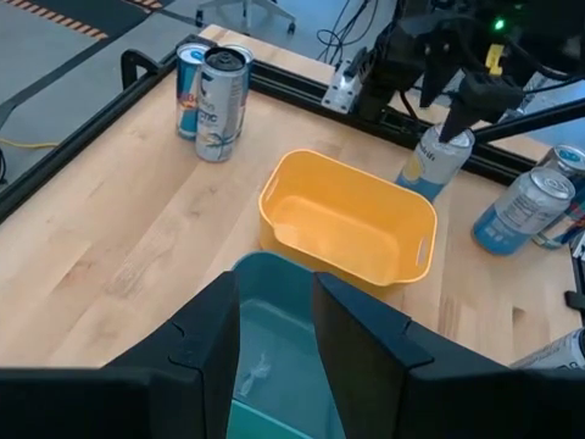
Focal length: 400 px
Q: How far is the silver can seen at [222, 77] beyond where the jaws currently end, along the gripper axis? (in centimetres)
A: approx. 43.7 centimetres
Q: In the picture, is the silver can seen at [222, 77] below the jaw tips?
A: no
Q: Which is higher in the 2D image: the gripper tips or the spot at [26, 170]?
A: the spot at [26, 170]
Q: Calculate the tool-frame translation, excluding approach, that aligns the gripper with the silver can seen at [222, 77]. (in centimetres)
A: left 3.8 centimetres, up 5.9 centimetres
